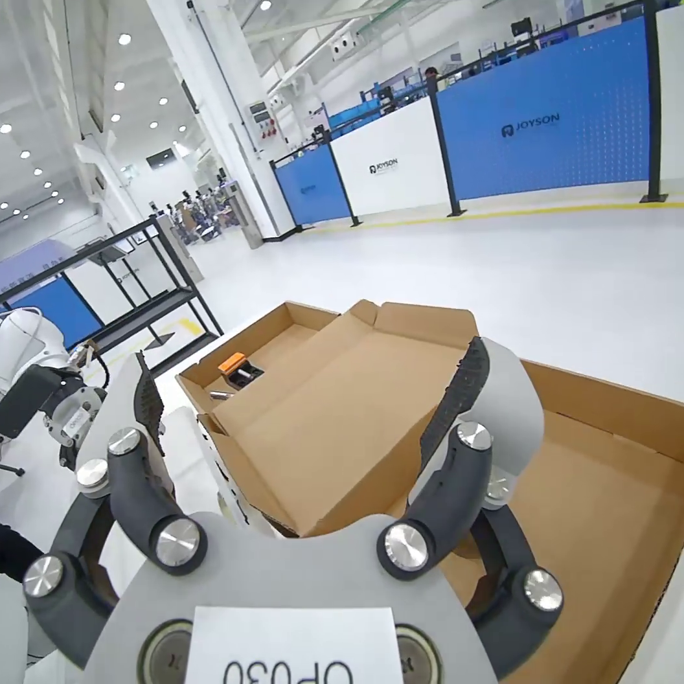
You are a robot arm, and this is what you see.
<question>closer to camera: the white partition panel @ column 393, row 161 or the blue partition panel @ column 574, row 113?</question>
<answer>The blue partition panel is nearer the lens.</answer>
